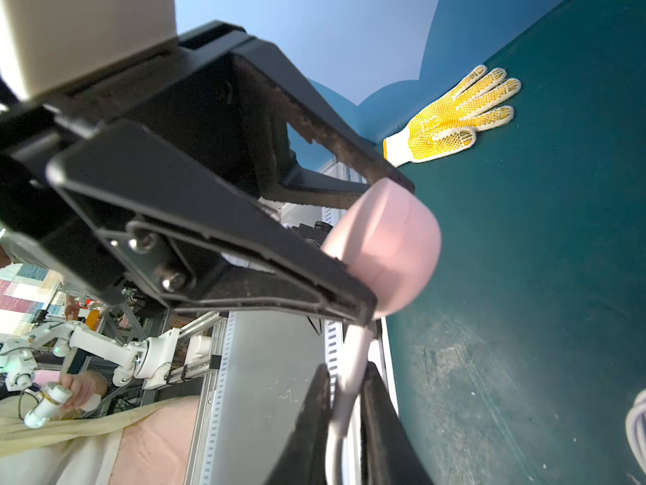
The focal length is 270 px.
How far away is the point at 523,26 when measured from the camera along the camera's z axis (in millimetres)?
395

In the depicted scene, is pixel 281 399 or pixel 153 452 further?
pixel 153 452

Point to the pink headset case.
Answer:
(389, 247)

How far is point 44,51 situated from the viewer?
0.068 metres

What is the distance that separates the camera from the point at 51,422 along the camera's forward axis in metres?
0.837

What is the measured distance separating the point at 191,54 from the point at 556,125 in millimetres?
414

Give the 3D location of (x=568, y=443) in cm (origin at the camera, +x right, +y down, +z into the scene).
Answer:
(21.5, 16.3, 23.2)

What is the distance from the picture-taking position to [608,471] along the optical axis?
212 mm

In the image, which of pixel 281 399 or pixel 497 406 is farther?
pixel 281 399

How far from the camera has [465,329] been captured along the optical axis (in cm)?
32.2

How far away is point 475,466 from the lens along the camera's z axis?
0.906 feet

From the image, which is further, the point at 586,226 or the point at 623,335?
the point at 586,226

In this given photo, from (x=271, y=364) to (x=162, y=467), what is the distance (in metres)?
0.478

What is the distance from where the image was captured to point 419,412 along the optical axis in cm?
33.3

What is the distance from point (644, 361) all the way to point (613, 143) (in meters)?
0.204

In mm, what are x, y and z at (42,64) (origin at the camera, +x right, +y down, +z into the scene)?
(-68, -41, 69)

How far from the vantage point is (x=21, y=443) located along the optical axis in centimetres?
79.6

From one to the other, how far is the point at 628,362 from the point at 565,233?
11.9cm

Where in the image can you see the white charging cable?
[351,348]
